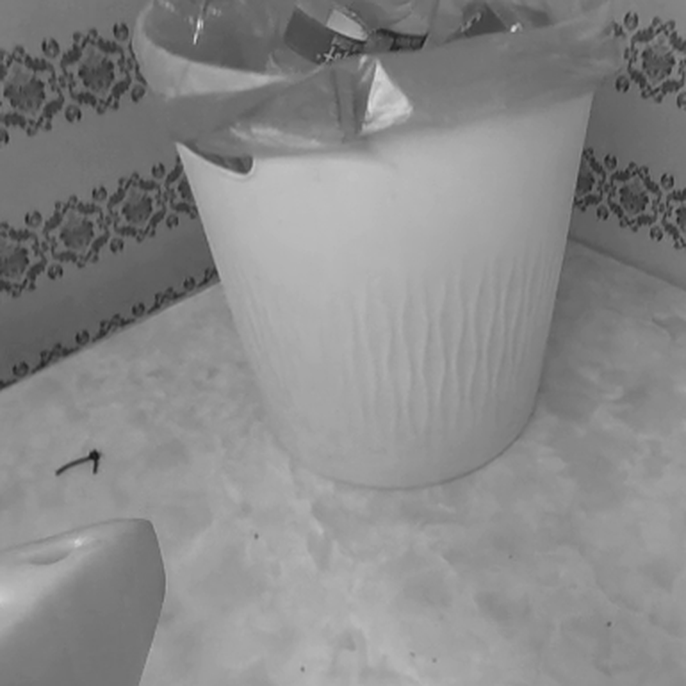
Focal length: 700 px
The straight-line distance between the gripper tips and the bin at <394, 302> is 286 mm.
